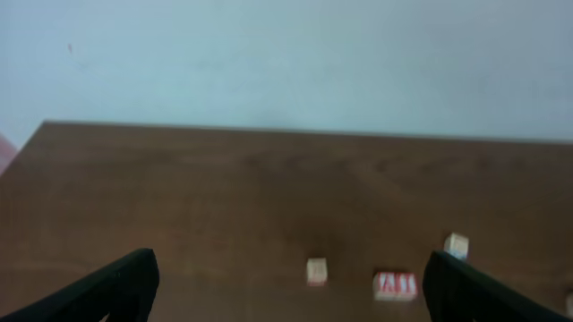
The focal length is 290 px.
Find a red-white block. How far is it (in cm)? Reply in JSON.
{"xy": [395, 284], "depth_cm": 46.8}
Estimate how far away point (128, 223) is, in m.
0.55
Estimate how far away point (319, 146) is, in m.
0.69
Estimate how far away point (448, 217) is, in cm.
58.1
